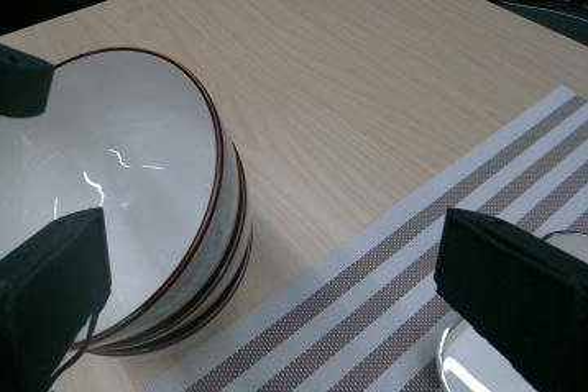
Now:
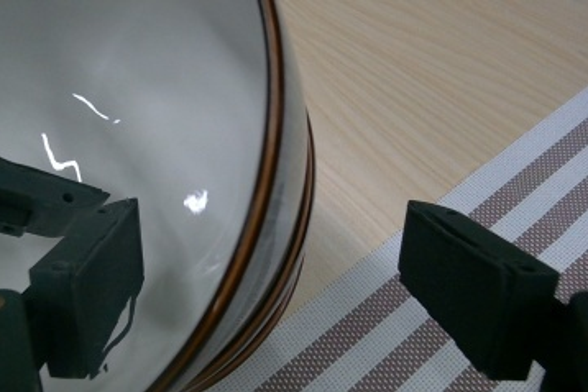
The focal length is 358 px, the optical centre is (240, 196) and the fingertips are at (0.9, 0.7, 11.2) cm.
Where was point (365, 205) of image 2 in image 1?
[311, 229]
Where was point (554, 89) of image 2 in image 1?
[462, 139]
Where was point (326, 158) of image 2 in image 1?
[284, 192]
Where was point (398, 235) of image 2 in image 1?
[335, 251]
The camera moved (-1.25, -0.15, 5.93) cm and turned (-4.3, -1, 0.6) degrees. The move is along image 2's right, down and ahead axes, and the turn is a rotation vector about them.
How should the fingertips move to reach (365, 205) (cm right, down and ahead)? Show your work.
Match in image 1: (311, 229)
Lens distortion: small
Without the rotation = (311, 229) rotated by (4.3, 1, -0.6) degrees = (317, 201)
Parallax in x = 317 − 365 = -48 px
Pixels from centre = 317 − 240 = 77 px
Depth = (focal length × move right − pixels from centre × move ahead) / parallax = (358 × (-1.25) − 77 × 5.93) / (-48) = (-447.5 − 456.61) / (-48) = -904.11 / (-48) = 18.8 cm
Right of the camera = (x − centre x) × depth / focal length = (365 − 240) × 18.8 / 358 = 6.6 cm
Down from the camera = (y − centre y) × depth / focal length = (205 − 196) × 18.8 / 358 = 0.5 cm
From the fingertips = (right, down, depth) − fingertips = (6.6, 0.5, 18.8) − (0.9, 0.7, 11.2) = (5.7, -0.2, 7.6) cm
Between the fingers? no
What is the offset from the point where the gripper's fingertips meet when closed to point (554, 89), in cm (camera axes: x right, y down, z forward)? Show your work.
Match in image 1: (462, 139)
Lens distortion: small
Without the rotation = (462, 139) rotated by (4.3, 1, -0.6) degrees = (473, 108)
Parallax in x = 473 − 554 = -81 px
Pixels from centre = 473 − 240 = 233 px
Depth = (focal length × move right − pixels from centre × move ahead) / parallax = (358 × (-1.25) − 233 × 5.93) / (-81) = (-447.5 − 1381.69) / (-81) = -1829.19 / (-81) = 22.6 cm
Right of the camera ≈ 20.0 cm
Down from the camera ≈ -6.8 cm
From the fingertips = (right, down, depth) − fingertips = (20.0, -6.8, 22.6) − (0.9, 0.7, 11.2) = (19.1, -7.5, 11.4) cm
Between the fingers? no
